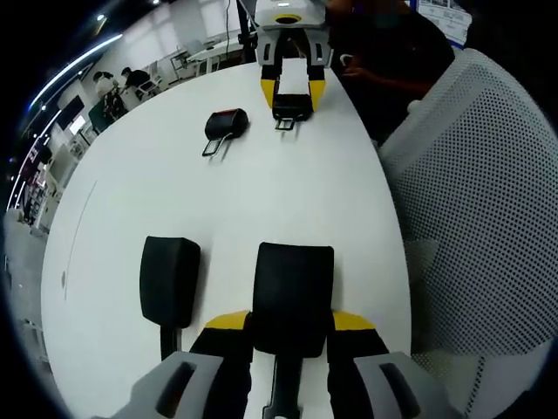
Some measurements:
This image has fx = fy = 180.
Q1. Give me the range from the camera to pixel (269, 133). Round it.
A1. 21 cm.

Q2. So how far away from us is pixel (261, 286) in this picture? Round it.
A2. 11 cm.

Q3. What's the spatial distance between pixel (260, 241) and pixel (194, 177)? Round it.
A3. 11 cm.

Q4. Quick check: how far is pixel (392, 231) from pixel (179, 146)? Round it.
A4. 29 cm.

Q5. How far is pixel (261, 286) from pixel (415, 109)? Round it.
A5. 22 cm.

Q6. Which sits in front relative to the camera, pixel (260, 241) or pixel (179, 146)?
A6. Pixel (260, 241).

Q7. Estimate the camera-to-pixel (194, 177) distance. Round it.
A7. 19 cm.

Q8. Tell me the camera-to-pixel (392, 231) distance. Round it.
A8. 15 cm.

